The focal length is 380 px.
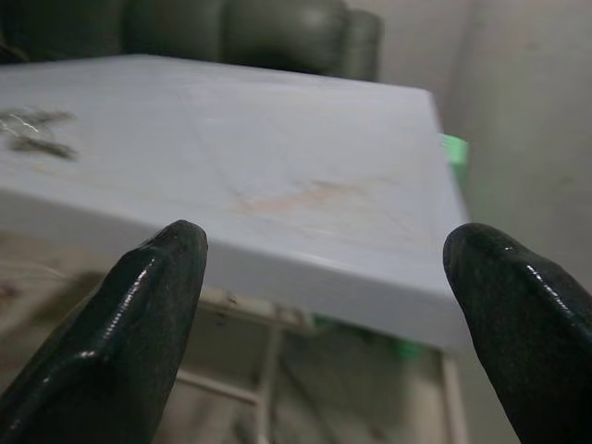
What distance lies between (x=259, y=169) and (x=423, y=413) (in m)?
0.850

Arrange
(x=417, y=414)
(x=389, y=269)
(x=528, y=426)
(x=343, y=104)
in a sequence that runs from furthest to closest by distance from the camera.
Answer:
1. (x=417, y=414)
2. (x=343, y=104)
3. (x=389, y=269)
4. (x=528, y=426)

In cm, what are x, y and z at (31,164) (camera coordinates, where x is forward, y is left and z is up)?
(31.6, 21.8, 4.4)

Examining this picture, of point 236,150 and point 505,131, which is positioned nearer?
point 236,150

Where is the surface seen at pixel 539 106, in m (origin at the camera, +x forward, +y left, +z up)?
(0.806, -0.524, 0.234)

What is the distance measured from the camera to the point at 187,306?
0.277 feet

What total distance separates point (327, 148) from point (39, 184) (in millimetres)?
283

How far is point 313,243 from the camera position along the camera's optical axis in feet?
0.813

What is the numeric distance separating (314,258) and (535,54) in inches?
36.14

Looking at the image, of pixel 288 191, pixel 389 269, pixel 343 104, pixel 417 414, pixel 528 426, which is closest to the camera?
pixel 528 426

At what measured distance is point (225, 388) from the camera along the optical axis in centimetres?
92.4

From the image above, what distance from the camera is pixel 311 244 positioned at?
0.248 meters

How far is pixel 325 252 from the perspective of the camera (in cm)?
24.0

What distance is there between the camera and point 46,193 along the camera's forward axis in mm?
277

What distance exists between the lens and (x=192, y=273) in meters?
0.090

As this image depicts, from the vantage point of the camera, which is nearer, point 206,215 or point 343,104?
point 206,215

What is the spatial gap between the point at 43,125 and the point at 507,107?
99.1 centimetres

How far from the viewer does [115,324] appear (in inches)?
2.31

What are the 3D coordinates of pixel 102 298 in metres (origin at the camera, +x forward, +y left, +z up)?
(0.063, 0.032, -0.013)

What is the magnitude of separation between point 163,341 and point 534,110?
95.9cm

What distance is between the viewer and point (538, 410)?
65 mm

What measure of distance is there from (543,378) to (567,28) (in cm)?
97.5

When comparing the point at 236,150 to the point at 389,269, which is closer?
the point at 389,269
